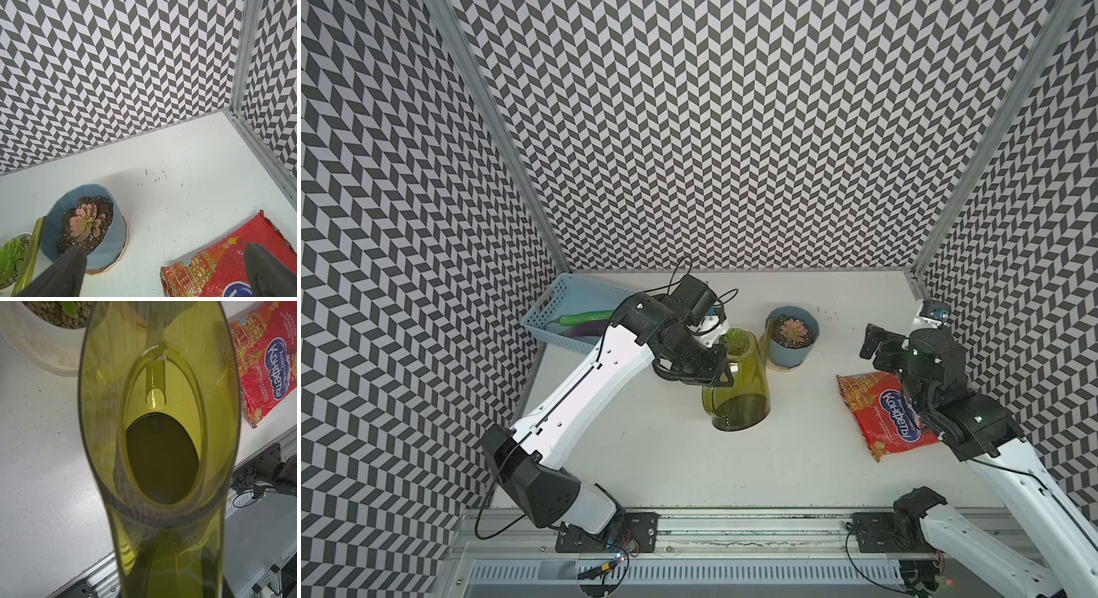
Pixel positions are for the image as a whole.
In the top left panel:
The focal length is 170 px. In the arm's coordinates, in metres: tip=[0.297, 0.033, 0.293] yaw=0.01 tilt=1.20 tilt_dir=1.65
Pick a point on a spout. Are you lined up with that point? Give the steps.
Spout: at (31, 249)
Where the gripper would land, going straight down: (181, 294)
Gap right in the picture ≈ -0.230 m
Gap up in the picture ≈ 0.045 m
Picture right, in the arm's axes = (cos(yaw), sin(yaw)) = (cos(0.01), sin(0.01)) = (1.000, 0.010)
Picture up, in the arm's axes = (-sin(yaw), cos(yaw)) = (-0.010, 1.000)
Move = gap right × picture right + gap up × picture up = -0.230 × (1.000, 0.010) + 0.045 × (-0.010, 1.000) = (-0.230, 0.043) m
Target = tip + move = (0.297, 0.033) + (-0.230, 0.043) = (0.067, 0.076) m
Length of the move = √((-0.230)² + 0.043²) = 0.234 m
Lined up (within 0.02 m)? 0.234 ≥ 0.02, so no
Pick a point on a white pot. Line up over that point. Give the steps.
White pot: at (7, 260)
Where the gripper would land, going straight down: (181, 294)
Gap right in the picture ≈ -0.294 m
Gap up in the picture ≈ 0.037 m
Picture right, in the arm's axes = (cos(yaw), sin(yaw)) = (cos(0.01), sin(0.01)) = (1.000, 0.010)
Picture up, in the arm's axes = (-sin(yaw), cos(yaw)) = (-0.010, 1.000)
Move = gap right × picture right + gap up × picture up = -0.294 × (1.000, 0.010) + 0.037 × (-0.010, 1.000) = (-0.294, 0.034) m
Target = tip + move = (0.297, 0.033) + (-0.294, 0.034) = (0.003, 0.067) m
Length of the move = √((-0.294)² + 0.034²) = 0.296 m
Lined up before moving (within 0.02 m)? 0.296 ≥ 0.02, so no
